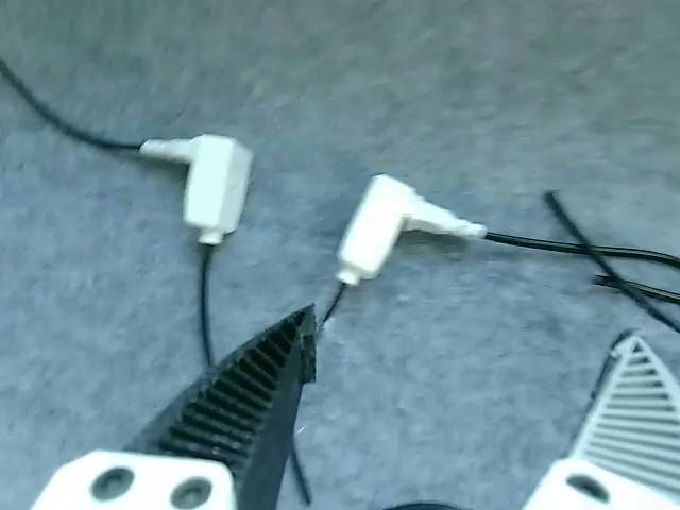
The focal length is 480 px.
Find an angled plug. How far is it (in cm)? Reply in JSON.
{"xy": [218, 159], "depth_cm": 24.9}
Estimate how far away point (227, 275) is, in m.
0.272
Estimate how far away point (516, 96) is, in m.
0.261
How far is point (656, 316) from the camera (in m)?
0.241
